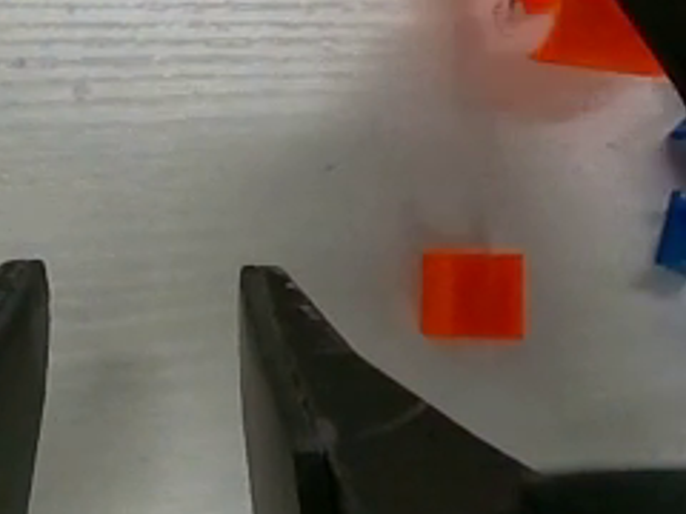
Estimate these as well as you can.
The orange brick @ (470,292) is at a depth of 200 millimeters.
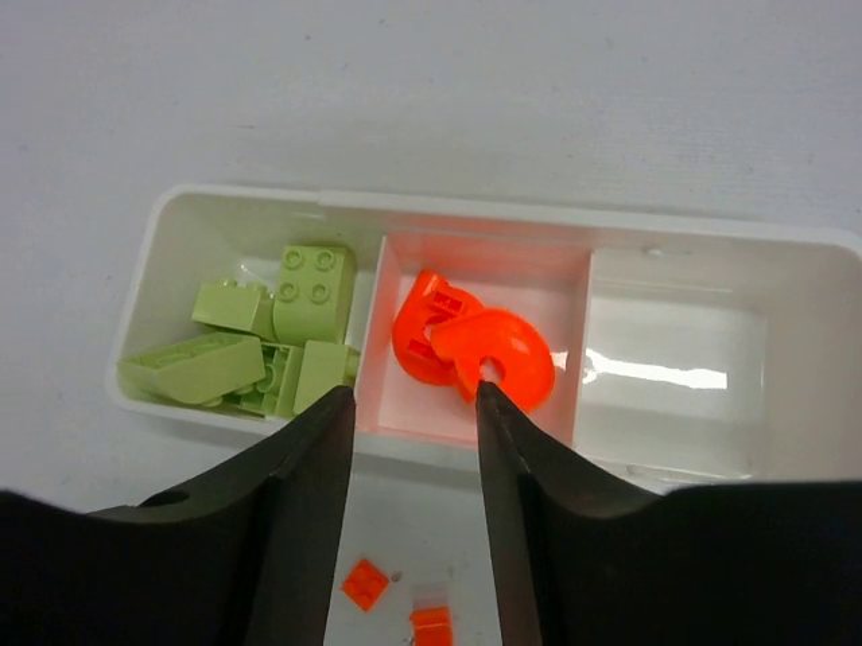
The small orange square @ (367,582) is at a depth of 235 millimeters.
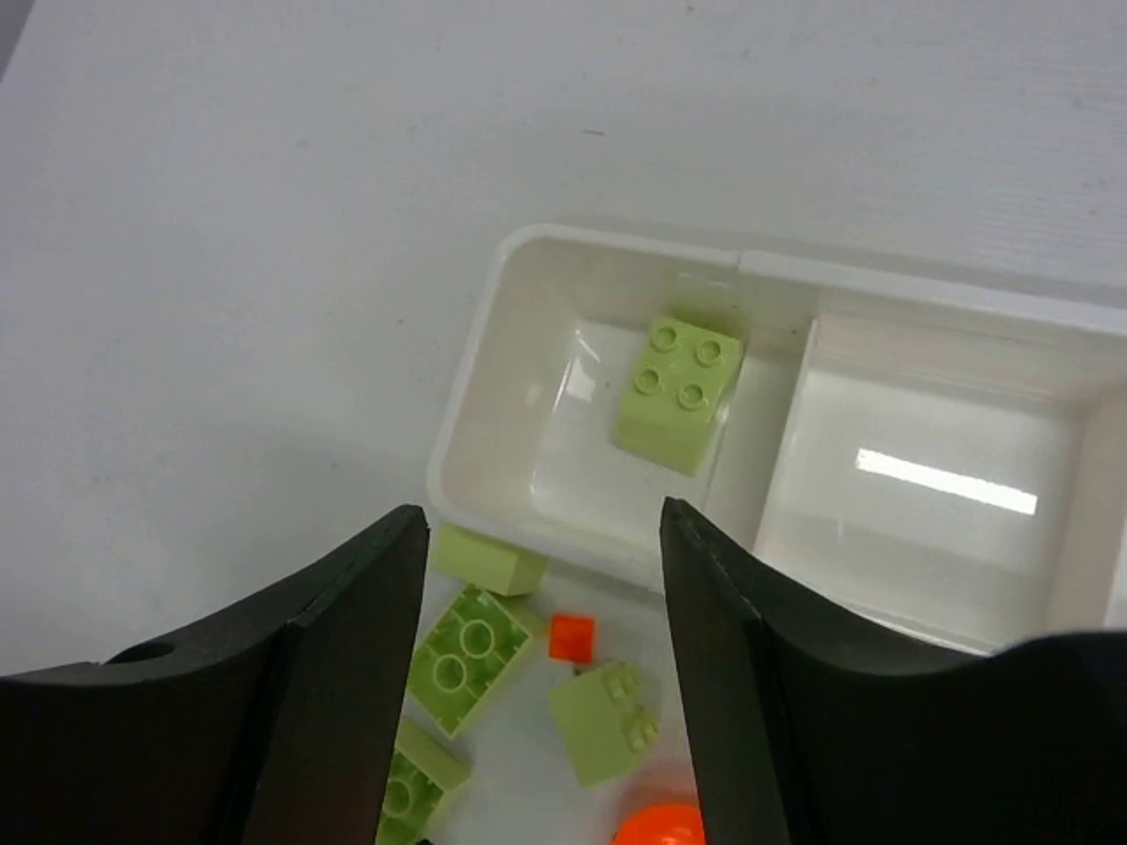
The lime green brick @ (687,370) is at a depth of 238 millimeters.
